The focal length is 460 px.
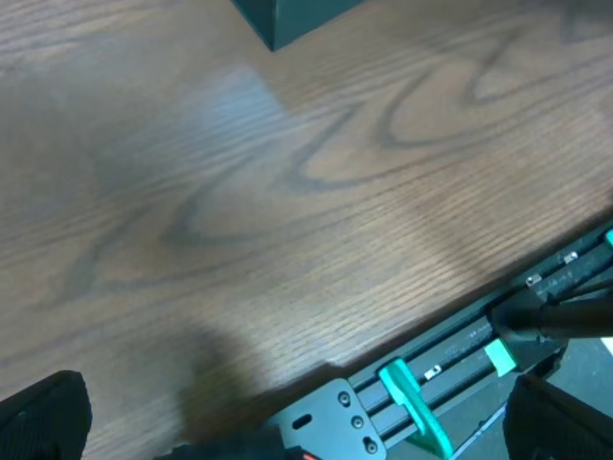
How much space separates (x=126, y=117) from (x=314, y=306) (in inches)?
9.51

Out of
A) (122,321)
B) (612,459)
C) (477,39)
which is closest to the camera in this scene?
(612,459)

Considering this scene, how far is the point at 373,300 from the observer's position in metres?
0.389

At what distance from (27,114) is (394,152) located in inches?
13.30

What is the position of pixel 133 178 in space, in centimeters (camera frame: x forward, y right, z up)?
(39.9, -15.3, 4.5)

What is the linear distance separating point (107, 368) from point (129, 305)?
5.2 centimetres

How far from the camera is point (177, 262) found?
38.3 cm

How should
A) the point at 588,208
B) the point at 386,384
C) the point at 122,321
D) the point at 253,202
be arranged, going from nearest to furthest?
the point at 386,384
the point at 122,321
the point at 253,202
the point at 588,208

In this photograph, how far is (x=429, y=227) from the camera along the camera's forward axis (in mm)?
410

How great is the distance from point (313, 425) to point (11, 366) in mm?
242

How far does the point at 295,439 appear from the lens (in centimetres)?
32.7

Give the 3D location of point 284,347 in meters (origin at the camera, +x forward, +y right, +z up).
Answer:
(0.373, -0.019, -0.096)

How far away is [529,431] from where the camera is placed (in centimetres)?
8.7

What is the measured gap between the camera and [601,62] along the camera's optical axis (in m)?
0.472

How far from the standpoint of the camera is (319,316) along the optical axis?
1.253 feet

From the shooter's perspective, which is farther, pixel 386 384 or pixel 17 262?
pixel 17 262

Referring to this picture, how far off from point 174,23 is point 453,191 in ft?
1.026

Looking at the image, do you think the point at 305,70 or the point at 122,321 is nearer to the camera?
the point at 122,321

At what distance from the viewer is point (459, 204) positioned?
0.418m

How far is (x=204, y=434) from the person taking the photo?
0.351 m

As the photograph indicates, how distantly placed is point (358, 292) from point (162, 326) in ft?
0.544

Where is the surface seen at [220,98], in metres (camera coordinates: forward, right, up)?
(0.425, -0.080, 0.123)

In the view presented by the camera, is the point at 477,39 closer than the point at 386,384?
No
